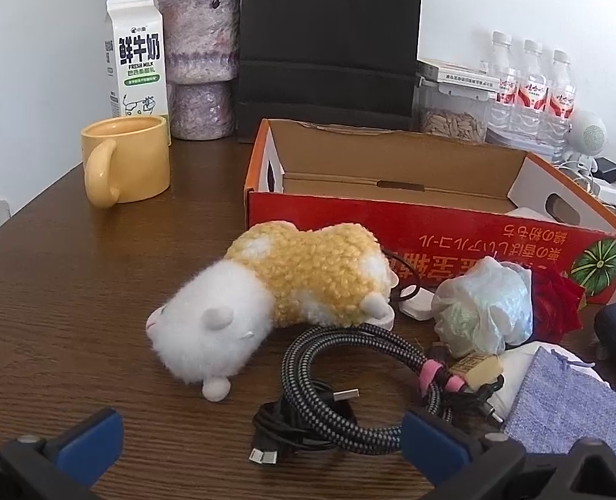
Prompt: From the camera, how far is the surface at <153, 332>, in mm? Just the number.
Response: 212

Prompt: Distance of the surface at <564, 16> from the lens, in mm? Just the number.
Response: 607

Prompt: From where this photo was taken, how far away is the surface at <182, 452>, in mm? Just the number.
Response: 183

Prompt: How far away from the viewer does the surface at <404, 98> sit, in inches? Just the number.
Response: 23.7

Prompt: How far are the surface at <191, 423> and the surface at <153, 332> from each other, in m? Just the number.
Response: 0.050

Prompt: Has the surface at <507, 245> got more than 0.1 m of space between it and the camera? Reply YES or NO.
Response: YES

